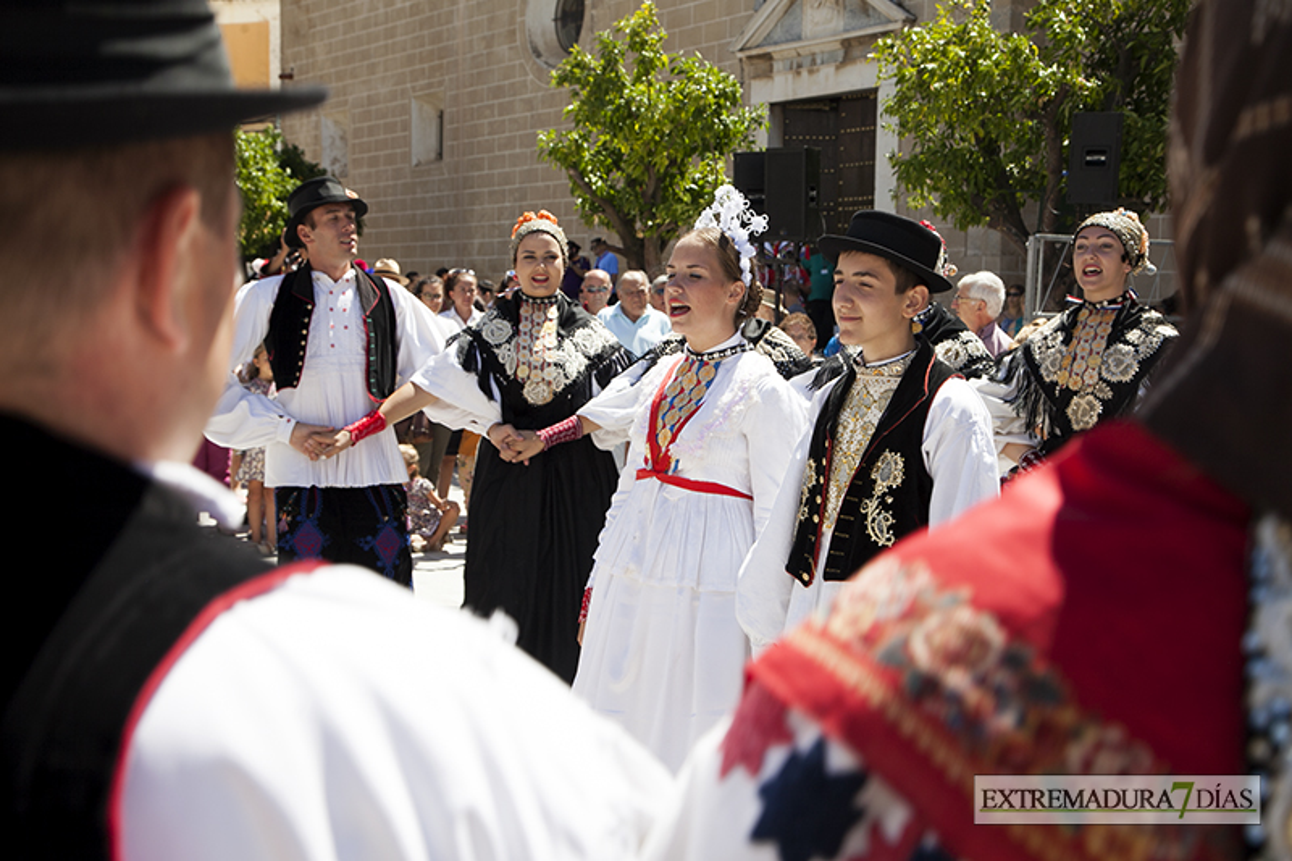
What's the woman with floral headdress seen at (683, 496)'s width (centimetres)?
Something like 47.4 centimetres.
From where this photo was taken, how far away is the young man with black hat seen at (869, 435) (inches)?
About 123.8 inches from the camera.
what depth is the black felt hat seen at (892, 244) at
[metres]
It's roughly 3.229 metres from the lens.
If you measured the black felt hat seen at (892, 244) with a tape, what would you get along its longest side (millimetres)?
About 252 millimetres.
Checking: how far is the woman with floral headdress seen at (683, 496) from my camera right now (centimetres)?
The camera is 347.8 centimetres from the woman with floral headdress seen at (683, 496).
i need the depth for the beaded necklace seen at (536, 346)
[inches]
168.2 inches or so.
